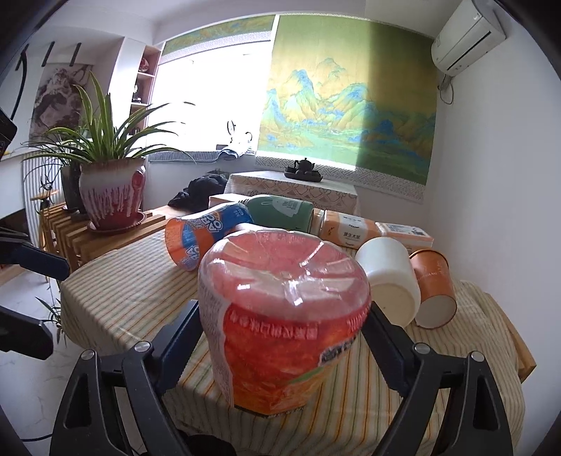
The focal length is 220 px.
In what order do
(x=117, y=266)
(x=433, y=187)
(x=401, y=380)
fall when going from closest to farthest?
(x=401, y=380)
(x=117, y=266)
(x=433, y=187)

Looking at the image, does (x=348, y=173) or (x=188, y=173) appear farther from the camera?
(x=188, y=173)

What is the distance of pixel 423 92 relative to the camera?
115.9cm

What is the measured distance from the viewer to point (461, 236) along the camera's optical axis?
0.99 m

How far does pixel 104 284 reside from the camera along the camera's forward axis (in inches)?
7.22

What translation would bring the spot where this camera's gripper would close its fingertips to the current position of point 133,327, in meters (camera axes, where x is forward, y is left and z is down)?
(0.018, 0.133, 0.038)

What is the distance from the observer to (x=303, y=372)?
7.6cm

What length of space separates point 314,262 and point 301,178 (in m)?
1.24

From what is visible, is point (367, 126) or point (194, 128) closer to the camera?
point (367, 126)

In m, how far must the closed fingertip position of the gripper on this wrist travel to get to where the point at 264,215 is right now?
0.21

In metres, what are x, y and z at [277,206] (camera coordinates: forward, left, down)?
(0.330, 0.005, -0.055)

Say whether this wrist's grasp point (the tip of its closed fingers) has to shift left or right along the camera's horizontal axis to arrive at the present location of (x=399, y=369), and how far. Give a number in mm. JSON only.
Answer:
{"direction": "right", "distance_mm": 45}

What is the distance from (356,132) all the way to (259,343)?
1.80 metres

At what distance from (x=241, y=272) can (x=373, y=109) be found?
1.84m

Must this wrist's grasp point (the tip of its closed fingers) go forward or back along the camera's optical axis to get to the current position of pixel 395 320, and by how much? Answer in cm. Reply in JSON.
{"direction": "forward", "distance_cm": 4.1}

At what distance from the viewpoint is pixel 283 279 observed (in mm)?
83

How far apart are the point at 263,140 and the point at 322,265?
187.9cm

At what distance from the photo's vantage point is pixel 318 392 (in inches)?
4.98

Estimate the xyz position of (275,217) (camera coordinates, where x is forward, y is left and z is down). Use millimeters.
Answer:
(324, 9, -38)

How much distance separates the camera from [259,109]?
163.8cm

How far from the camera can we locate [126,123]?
1.040ft

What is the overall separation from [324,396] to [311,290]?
104 mm

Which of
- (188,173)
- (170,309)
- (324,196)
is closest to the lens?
(170,309)

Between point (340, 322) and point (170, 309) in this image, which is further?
point (170, 309)

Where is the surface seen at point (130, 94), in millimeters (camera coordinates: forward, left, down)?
(1548, 1711, -1676)

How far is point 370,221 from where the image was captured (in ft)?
1.40

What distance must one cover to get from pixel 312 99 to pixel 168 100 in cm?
182.6
